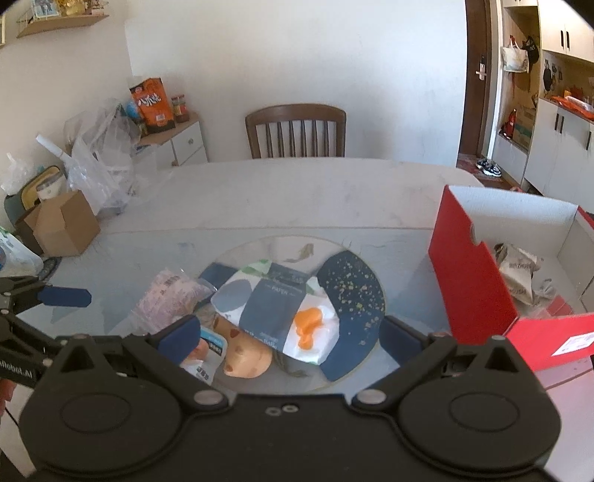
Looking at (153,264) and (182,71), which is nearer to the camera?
(153,264)

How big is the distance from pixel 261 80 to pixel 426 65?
762 millimetres

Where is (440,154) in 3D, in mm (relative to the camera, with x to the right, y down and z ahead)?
(751, -502, 1184)

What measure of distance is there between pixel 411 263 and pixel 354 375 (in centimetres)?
18.3

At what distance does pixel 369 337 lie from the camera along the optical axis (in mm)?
276

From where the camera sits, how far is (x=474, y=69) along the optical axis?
1.920 metres

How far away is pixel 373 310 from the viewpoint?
11.91 inches

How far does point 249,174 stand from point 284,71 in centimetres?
76.2

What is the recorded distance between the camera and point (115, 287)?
1.186 ft

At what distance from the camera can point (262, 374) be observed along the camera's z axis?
253 mm

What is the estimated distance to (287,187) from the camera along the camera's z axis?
54.3 cm

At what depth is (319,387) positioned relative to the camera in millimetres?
238

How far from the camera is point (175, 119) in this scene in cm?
112.2

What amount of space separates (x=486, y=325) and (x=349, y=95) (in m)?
1.183

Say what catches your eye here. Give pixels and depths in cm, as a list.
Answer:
- red box (475, 281): 22.0 cm
- tissue pack (277, 311): 23.1 cm

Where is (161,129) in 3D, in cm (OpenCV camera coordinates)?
(-58.3, -55.2, 104.7)

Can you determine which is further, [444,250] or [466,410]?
[444,250]
